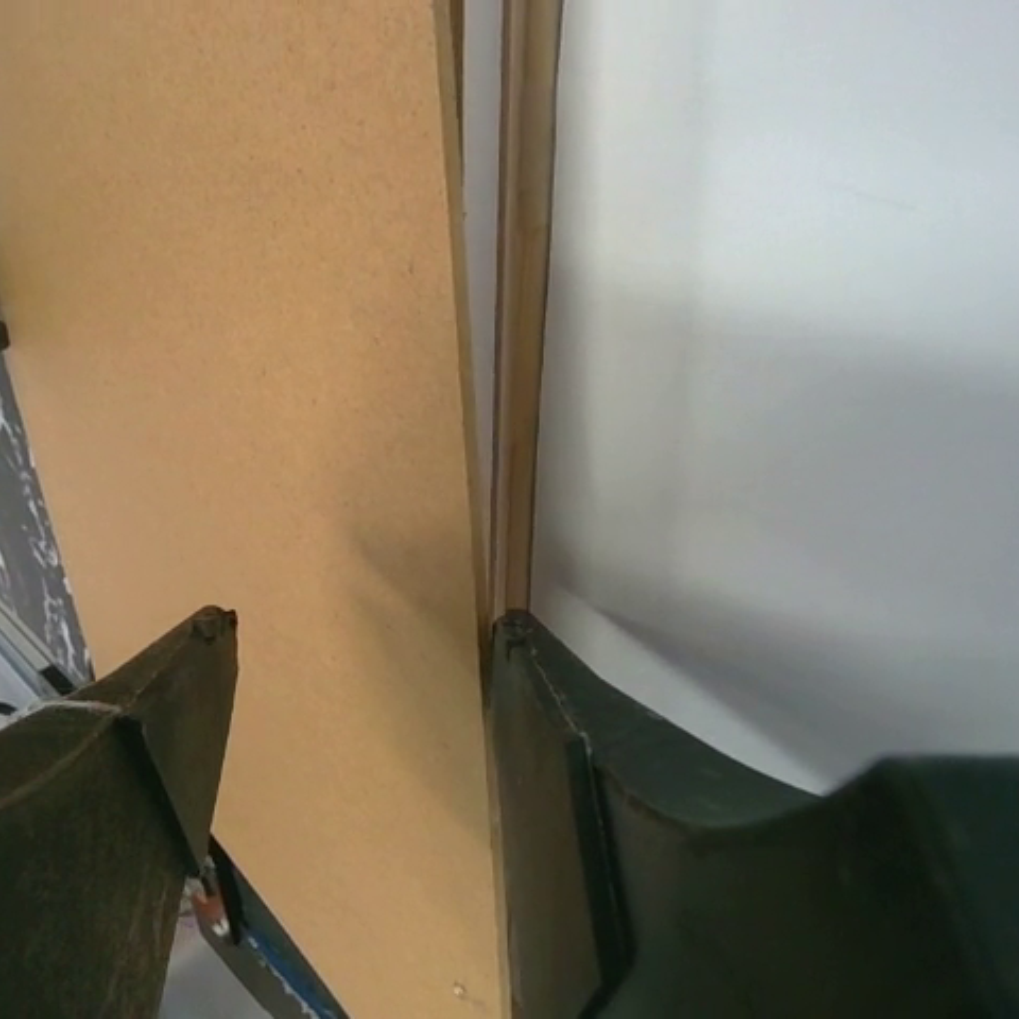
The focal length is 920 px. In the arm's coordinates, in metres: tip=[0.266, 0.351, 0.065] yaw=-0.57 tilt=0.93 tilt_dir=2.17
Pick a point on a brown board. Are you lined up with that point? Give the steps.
Brown board: pixel (204, 147)
Going straight down, the gripper lands at: (469, 569)
Gap right in the image ~ -0.077 m
Gap up in the image ~ 0.060 m
Image right, in the arm's axes = (cos(yaw), sin(yaw)) = (cos(-0.57), sin(-0.57)) = (0.842, -0.540)
Image up, in the arm's axes = (-sin(yaw), cos(yaw)) = (0.540, 0.842)
Move = gap right * image right + gap up * image up = -0.077 * (0.842, -0.540) + 0.060 * (0.540, 0.842) = (-0.032, 0.092) m
Target = tip + move = (0.266, 0.351) + (-0.032, 0.092) = (0.234, 0.443) m
Length of the move = sqrt((-0.032)**2 + 0.092**2) = 0.097 m
Lined up (within 0.02 m)? 0.097 >= 0.02, so no
